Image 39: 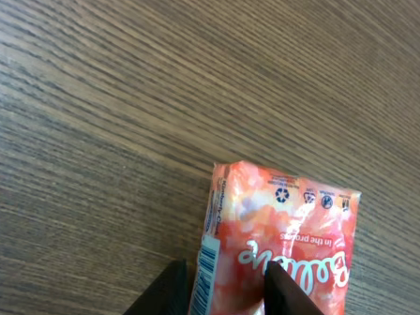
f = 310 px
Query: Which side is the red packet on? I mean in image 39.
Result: right
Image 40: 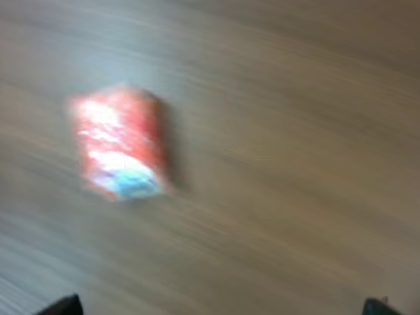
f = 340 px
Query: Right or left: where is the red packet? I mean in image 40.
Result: left
